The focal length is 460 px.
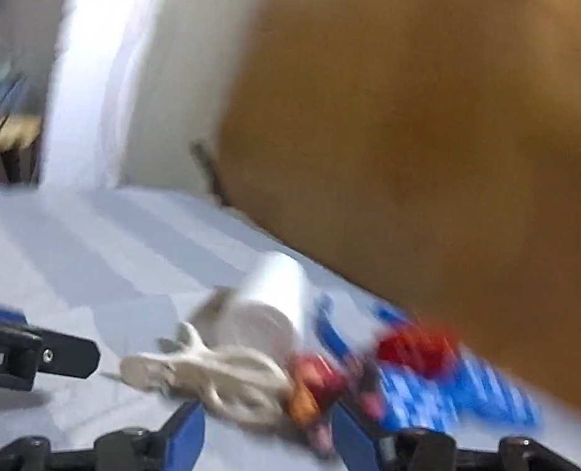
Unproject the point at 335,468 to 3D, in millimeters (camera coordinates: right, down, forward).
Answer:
(23, 114, 208)

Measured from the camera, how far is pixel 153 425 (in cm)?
20.5

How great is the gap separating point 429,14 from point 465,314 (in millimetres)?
300

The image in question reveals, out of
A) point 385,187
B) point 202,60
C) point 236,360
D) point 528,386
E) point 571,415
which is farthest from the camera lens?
point 202,60

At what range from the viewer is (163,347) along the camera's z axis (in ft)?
0.885

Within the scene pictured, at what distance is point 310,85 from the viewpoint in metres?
0.514

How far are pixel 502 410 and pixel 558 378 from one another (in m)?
0.136

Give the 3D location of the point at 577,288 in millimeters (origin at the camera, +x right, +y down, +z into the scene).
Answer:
(256, 38, 358)

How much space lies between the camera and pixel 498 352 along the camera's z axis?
16.18 inches

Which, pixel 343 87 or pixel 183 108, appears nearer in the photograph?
pixel 343 87

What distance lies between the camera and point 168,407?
221mm

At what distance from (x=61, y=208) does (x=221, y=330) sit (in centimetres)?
29.0

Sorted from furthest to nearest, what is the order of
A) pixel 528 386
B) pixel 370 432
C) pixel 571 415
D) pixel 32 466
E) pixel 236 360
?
pixel 528 386
pixel 571 415
pixel 236 360
pixel 370 432
pixel 32 466

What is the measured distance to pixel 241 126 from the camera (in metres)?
0.587

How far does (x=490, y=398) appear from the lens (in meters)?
0.293

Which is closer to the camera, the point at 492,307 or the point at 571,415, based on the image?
the point at 571,415

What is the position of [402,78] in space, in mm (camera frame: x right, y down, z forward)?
(111, -161, 443)

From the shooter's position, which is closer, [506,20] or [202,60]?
[506,20]

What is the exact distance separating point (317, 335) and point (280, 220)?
9.54 inches

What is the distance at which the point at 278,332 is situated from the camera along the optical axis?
0.863 ft

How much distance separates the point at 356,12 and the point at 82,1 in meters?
0.419

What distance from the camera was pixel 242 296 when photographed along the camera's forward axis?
0.278 metres

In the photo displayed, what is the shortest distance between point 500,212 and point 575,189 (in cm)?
7.5
